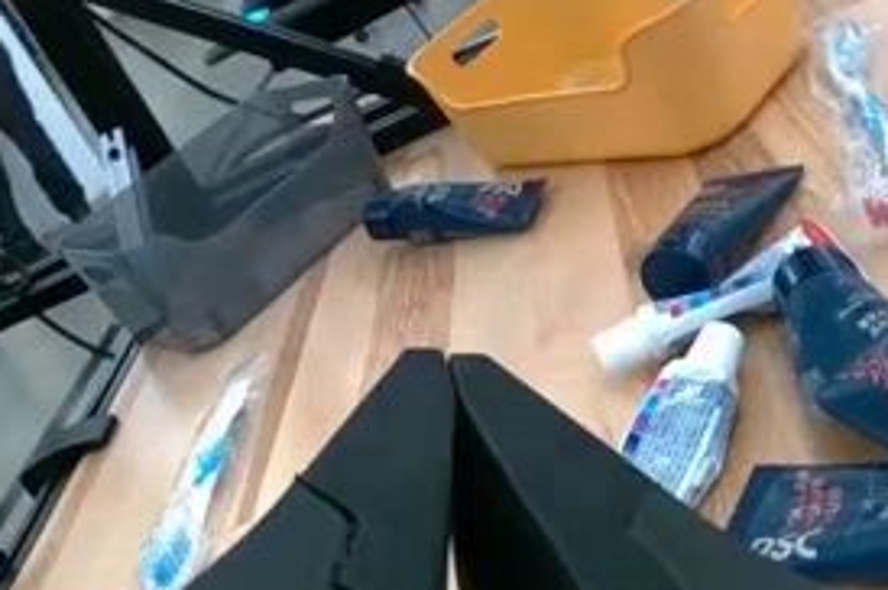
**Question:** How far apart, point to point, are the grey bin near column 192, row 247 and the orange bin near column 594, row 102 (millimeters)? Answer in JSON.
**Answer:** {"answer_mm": 251}

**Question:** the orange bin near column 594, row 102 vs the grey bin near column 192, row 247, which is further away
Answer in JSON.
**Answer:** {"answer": "grey bin"}

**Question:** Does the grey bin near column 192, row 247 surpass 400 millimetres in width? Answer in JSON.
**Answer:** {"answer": false}

